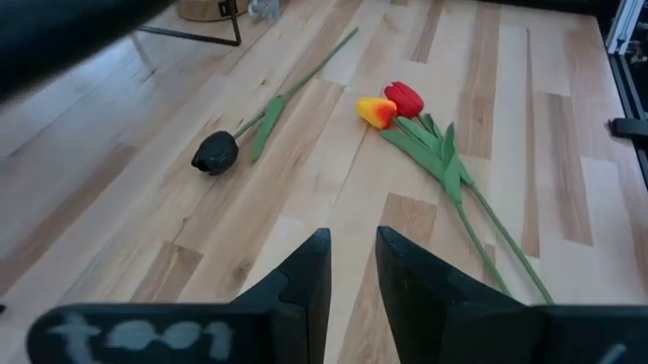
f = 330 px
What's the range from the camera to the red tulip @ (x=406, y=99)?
roughly 35.0 cm
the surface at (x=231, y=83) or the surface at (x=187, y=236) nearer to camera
the surface at (x=187, y=236)
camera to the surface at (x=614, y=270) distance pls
roughly 26.2 cm
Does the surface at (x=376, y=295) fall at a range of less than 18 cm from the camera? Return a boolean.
false
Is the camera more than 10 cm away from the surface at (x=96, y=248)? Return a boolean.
true
